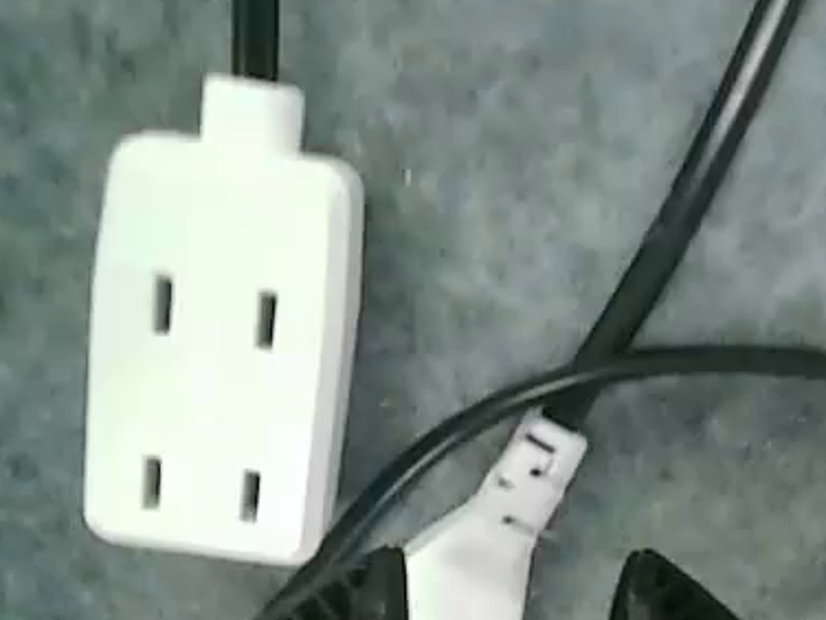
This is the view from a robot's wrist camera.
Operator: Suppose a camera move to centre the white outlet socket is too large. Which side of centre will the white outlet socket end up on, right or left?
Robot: right
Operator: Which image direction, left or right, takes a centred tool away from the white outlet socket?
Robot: right
